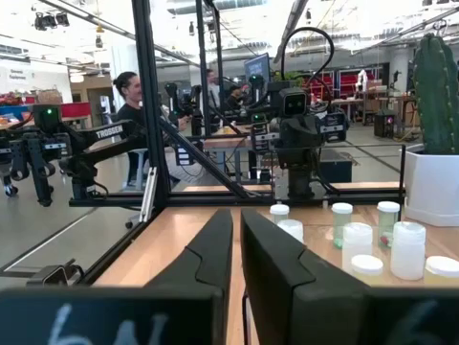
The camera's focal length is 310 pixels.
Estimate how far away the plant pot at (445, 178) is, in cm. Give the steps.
True size ≈ 13.6 cm
Edge pixels: (447, 225), (448, 155)
Apparent size = √((448 − 447)² + (225 − 155)²) = 70 px
Depth = focal length × true size / apparent size = 310 × 13.6 / 70 = 60.2 cm
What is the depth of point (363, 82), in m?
5.114
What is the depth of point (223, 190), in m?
0.873
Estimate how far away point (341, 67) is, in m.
4.998
